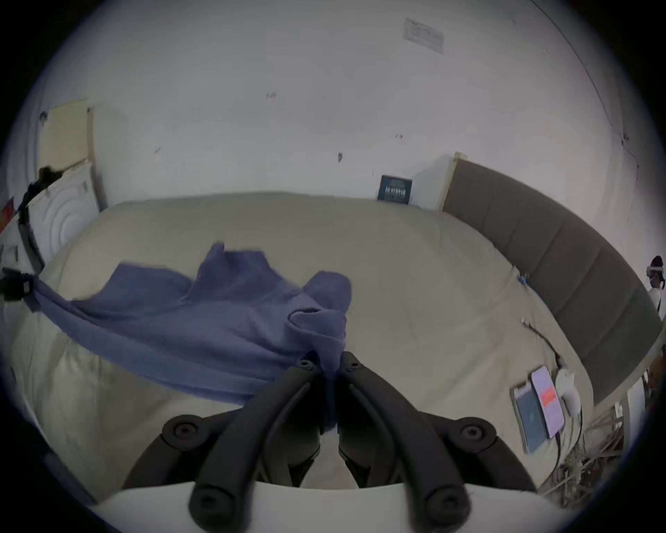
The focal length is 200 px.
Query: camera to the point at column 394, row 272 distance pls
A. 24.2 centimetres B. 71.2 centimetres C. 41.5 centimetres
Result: C
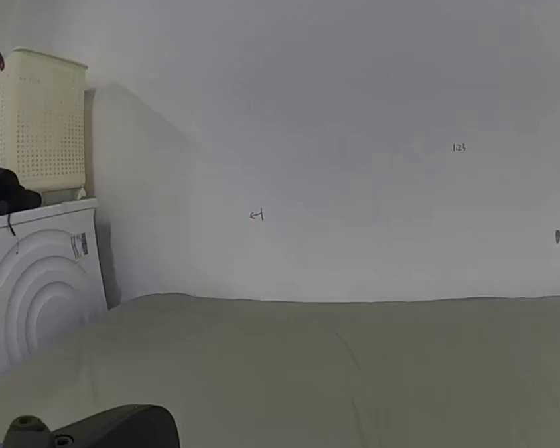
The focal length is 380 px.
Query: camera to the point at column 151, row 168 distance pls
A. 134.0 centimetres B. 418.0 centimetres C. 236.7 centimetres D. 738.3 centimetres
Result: A
